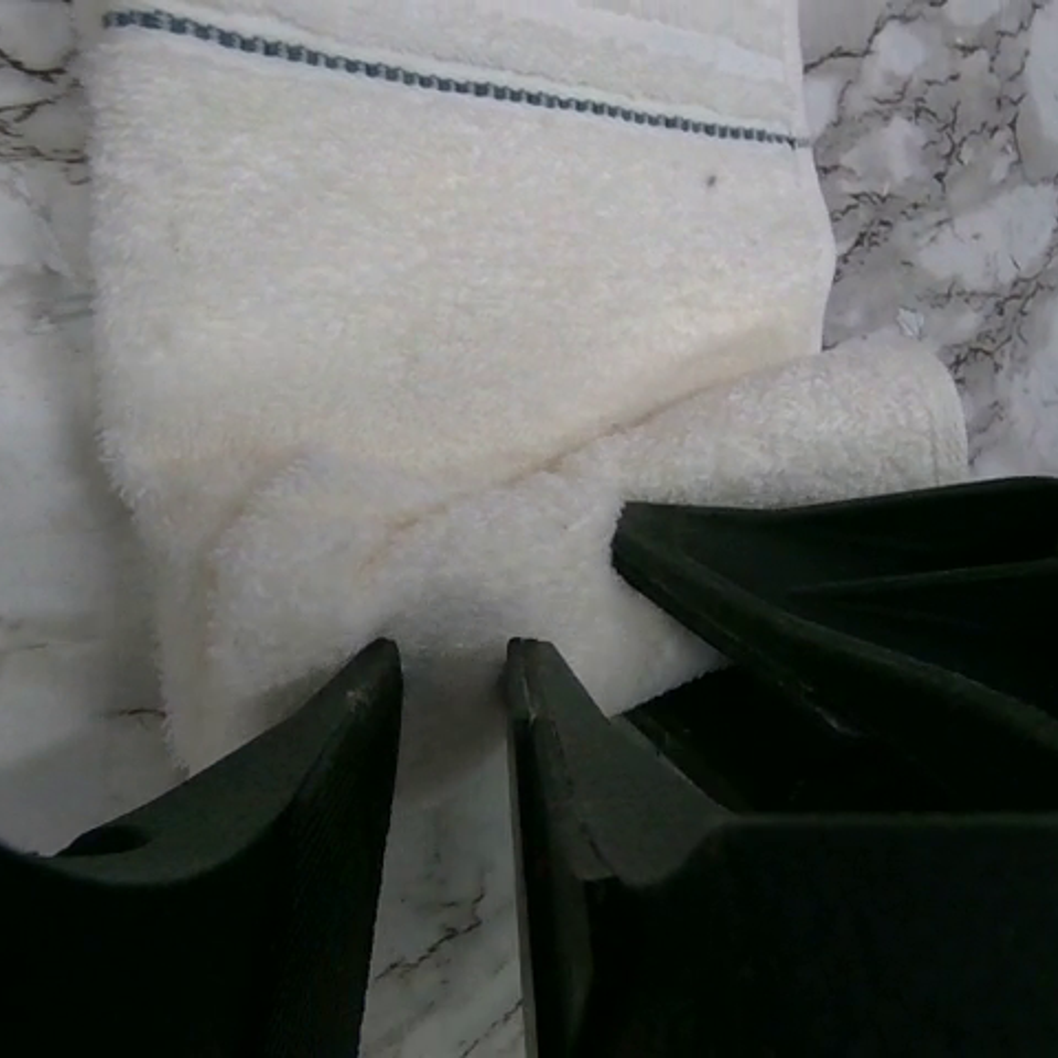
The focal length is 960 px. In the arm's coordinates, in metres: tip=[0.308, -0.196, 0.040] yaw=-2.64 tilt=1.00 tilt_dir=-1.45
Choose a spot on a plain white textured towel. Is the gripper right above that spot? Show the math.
Plain white textured towel: at (466, 241)
Spot straight below the gripper: (426, 654)
Gap right in the image: about 0.011 m
Gap up in the image: about 0.072 m
Image right, in the arm's axes = (cos(yaw), sin(yaw)) = (cos(-2.64), sin(-2.64)) = (-0.877, -0.481)
Image up, in the arm's axes = (-sin(yaw), cos(yaw)) = (0.481, -0.877)
Move = gap right * image right + gap up * image up = 0.011 * (-0.877, -0.481) + 0.072 * (0.481, -0.877) = (0.025, -0.068) m
New position = tip + move = (0.308, -0.196) + (0.025, -0.068) = (0.333, -0.264) m
Distance to move = sqrt(0.025^2 + (-0.068)^2) = 0.072 m
Lined up (within 0.02 m)? 0.072 >= 0.02, so no
